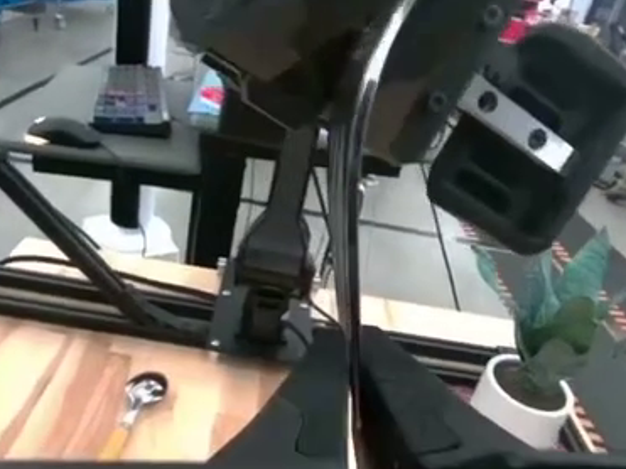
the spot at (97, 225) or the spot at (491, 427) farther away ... The spot at (97, 225).
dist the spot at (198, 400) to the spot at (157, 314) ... 0.124 m.
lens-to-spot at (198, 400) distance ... 0.578 m.
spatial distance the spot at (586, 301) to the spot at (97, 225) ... 1.885 m.
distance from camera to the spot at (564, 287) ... 0.518 m.
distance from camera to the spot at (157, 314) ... 0.647 m.
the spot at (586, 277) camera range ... 0.550 m.
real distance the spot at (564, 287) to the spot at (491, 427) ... 0.498 m.
